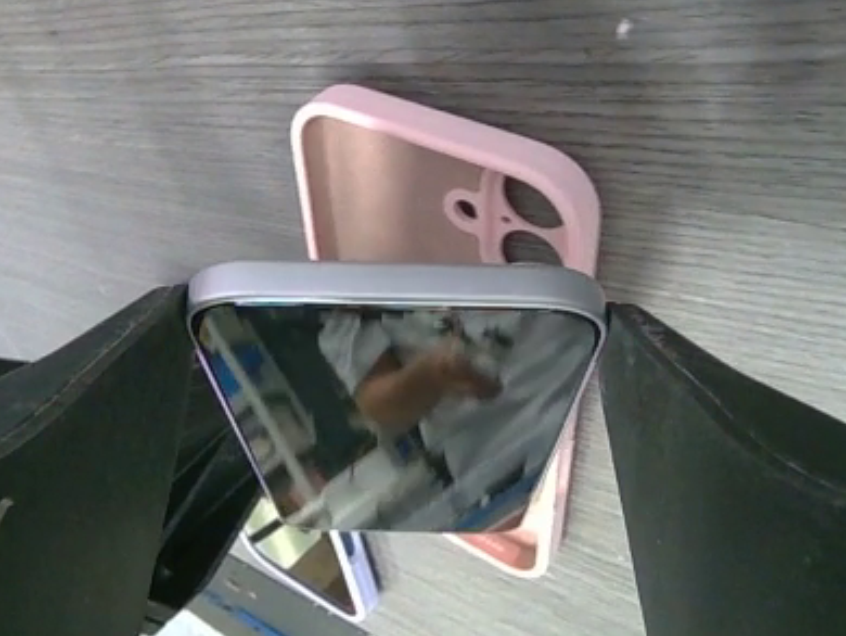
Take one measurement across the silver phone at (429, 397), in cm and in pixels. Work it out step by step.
Physical span ≈ 6.7 cm
Endpoints: (220, 397), (578, 397)
Span in pixels = 578 − 220 = 358 px
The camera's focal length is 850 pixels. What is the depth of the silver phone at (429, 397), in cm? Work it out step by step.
Depth = focal length × physical span / span in pixels = 850 × 6.7 / 358 = 15.9 cm
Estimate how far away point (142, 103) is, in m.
0.266
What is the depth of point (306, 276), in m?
0.141
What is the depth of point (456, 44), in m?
0.178
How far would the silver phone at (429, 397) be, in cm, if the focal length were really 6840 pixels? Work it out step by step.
Depth = focal length × physical span / span in pixels = 6840 × 6.7 / 358 = 128.0 cm
